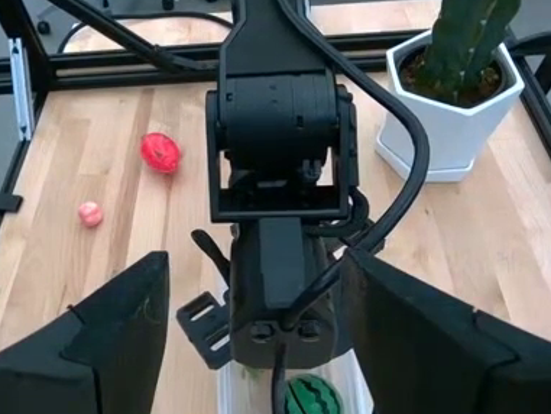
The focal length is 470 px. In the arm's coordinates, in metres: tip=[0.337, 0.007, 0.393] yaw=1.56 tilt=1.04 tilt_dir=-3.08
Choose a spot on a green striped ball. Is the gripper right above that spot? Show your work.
Green striped ball: at (314, 401)
Where the gripper would land: below the image
Offset right in the image ≈ 0.038 m
Offset up in the image ≈ 0.059 m
Image right, in the arm's axes = (cos(yaw), sin(yaw)) = (cos(1.56), sin(1.56)) = (0.011, 1.000)
Image up, in the arm's axes = (-sin(yaw), cos(yaw)) = (-1.000, 0.011)
Move = offset right · image right + offset up · image up = 0.038 · (0.011, 1.000) + 0.059 · (-1.000, 0.011) = (-0.059, 0.039) m
New position = tip + move = (0.337, 0.007) + (-0.059, 0.039) = (0.278, 0.046) m
Length of the move = √((-0.059)² + 0.039²) = 0.071 m
Lined up (within 0.02 m)? 0.071 ≥ 0.02, so no
